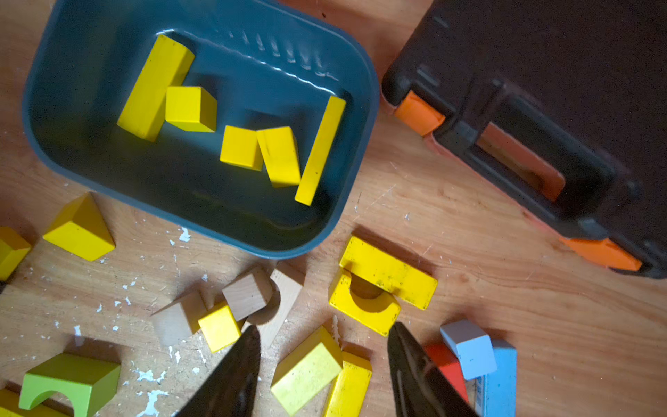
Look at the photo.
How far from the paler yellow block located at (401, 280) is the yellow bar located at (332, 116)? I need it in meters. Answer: 0.152m.
